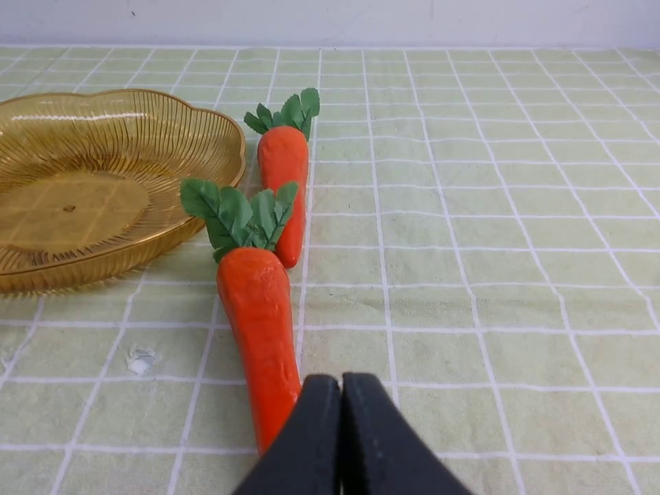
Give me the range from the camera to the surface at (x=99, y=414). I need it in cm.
29.1cm
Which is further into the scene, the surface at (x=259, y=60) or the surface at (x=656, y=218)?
the surface at (x=259, y=60)
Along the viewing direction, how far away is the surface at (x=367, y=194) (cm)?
46.4cm
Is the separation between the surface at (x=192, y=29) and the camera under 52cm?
no
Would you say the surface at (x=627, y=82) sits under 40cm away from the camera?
no
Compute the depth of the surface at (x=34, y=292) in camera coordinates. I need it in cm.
36.0cm
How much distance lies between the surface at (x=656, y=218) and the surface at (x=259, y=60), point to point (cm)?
45.1cm
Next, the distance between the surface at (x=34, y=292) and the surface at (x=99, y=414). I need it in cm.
10.7cm
